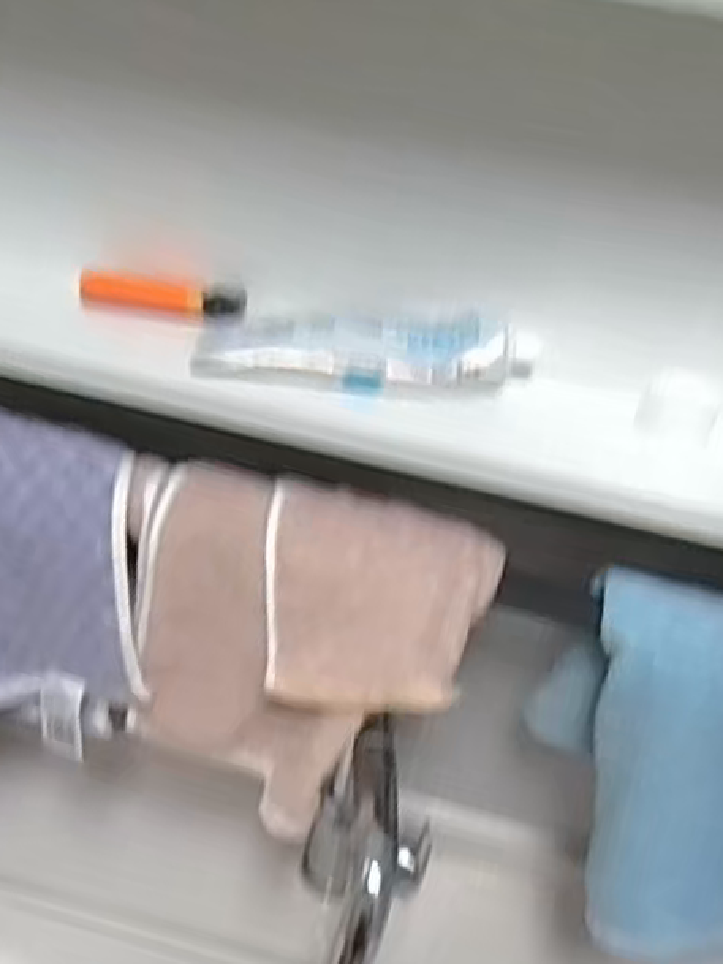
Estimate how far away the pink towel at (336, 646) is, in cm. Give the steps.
Opposite edges: (297, 482), (297, 842)
True span across the view ~ 18.8 cm
Apparent span = 842 - 482 = 360 px
Focal length ~ 1050 px
Depth = focal length * true span / apparent span = 1050 * 18.8 / 360 = 54.8 cm
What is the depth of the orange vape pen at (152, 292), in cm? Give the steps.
Opposite edges: (79, 285), (245, 309)
True span across the view ~ 8.4 cm
Apparent span = sqrt((245 - 79)**2 + (309 - 285)**2) = 168 px
Depth = focal length * true span / apparent span = 1050 * 8.4 / 168 = 52.5 cm
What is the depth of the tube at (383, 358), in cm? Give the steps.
Opposite edges: (191, 358), (532, 358)
True span across the view ~ 16.2 cm
Apparent span = 532 - 191 = 341 px
Depth = focal length * true span / apparent span = 1050 * 16.2 / 341 = 49.9 cm
